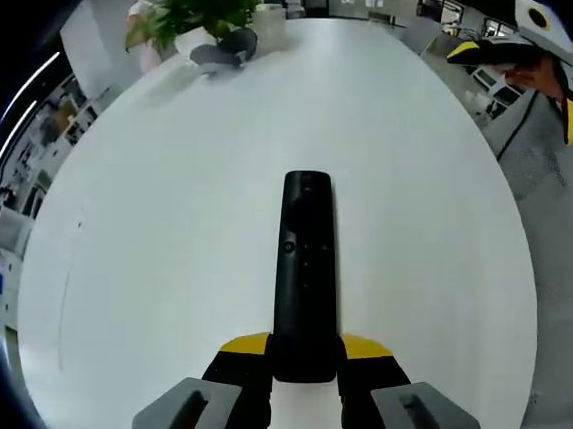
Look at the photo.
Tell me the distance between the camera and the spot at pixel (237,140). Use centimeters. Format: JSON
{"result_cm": 22.6}

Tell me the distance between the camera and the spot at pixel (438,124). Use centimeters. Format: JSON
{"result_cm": 21.3}

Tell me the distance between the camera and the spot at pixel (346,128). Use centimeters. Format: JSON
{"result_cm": 21.6}

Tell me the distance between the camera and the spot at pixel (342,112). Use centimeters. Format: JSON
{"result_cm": 23.3}

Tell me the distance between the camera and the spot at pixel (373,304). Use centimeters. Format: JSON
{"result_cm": 12.3}

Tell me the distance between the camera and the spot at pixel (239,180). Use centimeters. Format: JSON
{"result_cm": 19.3}

